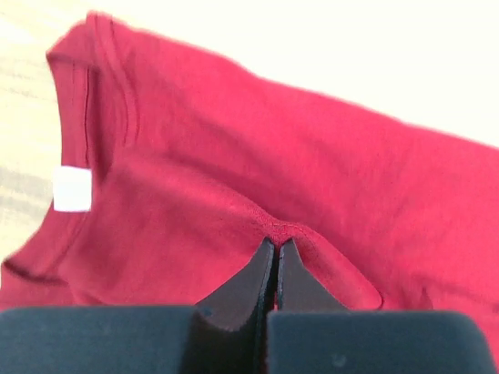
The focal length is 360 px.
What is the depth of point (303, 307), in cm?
7.9
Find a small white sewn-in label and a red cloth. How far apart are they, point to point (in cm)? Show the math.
Small white sewn-in label: pixel (71, 182), depth ≈ 22.5 cm
Red cloth: pixel (211, 157), depth ≈ 23.2 cm
Gap in the image plane ≈ 9.0 cm
Depth gap = 23.2 − 22.5 = 0.7 cm
Straight-line distance = √(gap in the image plane² + depth gap²) = √(9.0² + 0.7²) = 9.0 cm
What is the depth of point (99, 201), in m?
0.23
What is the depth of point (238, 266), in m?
0.23
